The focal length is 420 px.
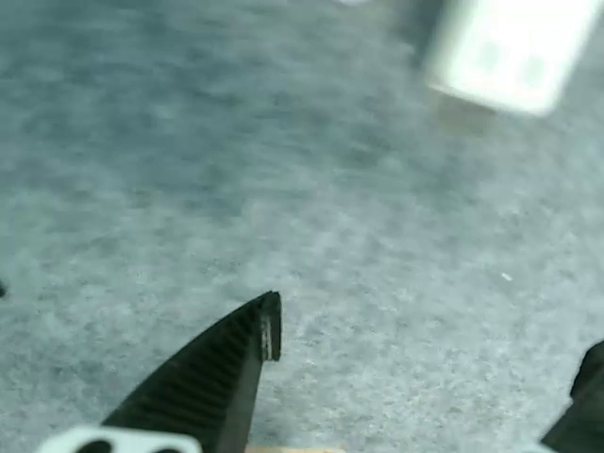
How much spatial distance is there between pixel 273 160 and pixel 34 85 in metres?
0.074

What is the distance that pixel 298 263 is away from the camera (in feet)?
0.492

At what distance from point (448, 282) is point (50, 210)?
13.9 cm

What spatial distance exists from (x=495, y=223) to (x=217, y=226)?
0.094m

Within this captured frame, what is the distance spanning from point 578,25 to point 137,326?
0.548 feet

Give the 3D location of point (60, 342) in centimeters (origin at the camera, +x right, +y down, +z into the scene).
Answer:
(-9.8, 4.5, 16.6)

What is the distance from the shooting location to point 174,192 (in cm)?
14.0

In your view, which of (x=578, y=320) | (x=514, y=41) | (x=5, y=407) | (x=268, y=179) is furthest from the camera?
(x=5, y=407)

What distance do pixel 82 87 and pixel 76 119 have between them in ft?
0.033

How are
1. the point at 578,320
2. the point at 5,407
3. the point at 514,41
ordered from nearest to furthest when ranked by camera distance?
the point at 514,41 < the point at 578,320 < the point at 5,407

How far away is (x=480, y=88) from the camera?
0.343 feet

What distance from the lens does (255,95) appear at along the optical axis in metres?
0.127

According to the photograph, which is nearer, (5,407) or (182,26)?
(182,26)

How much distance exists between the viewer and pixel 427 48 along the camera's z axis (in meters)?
0.121

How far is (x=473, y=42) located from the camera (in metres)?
0.101

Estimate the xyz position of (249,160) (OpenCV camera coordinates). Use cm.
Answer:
(-2.0, -2.1, 13.5)

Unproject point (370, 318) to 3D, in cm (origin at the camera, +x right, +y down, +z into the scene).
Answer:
(2.2, 3.4, 16.0)

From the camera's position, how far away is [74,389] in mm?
176

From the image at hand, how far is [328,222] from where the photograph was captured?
14.3 cm

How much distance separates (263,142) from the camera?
132 mm

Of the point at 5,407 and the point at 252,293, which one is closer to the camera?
the point at 252,293
